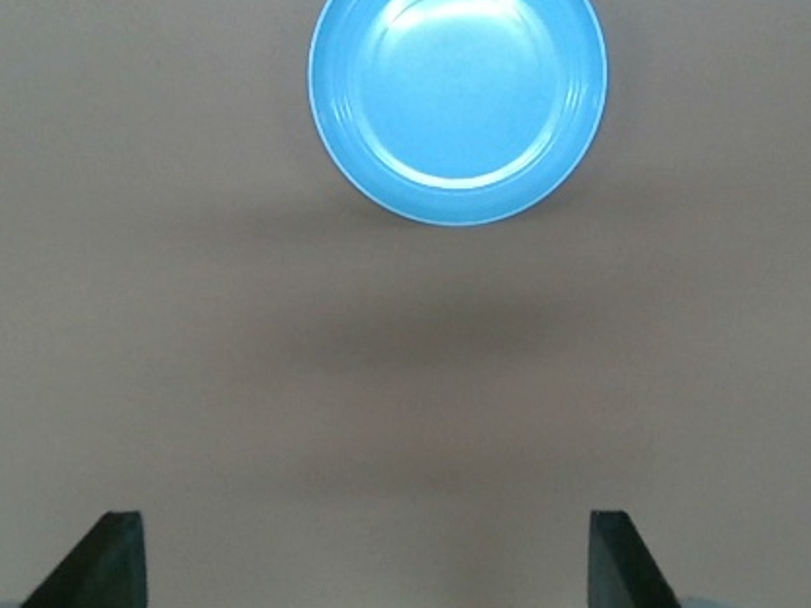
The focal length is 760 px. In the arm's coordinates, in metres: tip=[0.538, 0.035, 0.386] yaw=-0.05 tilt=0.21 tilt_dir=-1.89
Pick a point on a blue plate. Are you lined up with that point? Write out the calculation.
Blue plate: pixel (456, 70)
Spot straight below the gripper: (430, 177)
Gap right in the picture ≈ 0.018 m
Gap up in the picture ≈ 0.072 m
Picture right, in the arm's axes = (cos(yaw), sin(yaw)) = (cos(-0.05), sin(-0.05)) = (0.999, -0.050)
Picture up, in the arm's axes = (-sin(yaw), cos(yaw)) = (0.050, 0.999)
Move = gap right · picture right + gap up · picture up = 0.018 · (0.999, -0.050) + 0.072 · (0.050, 0.999) = (0.022, 0.071) m
New position = tip + move = (0.538, 0.035) + (0.022, 0.071) = (0.560, 0.106) m
Length of the move = √(0.022² + 0.071²) = 0.074 m
Lined up (within 0.02 m)? 0.074 ≥ 0.02, so no
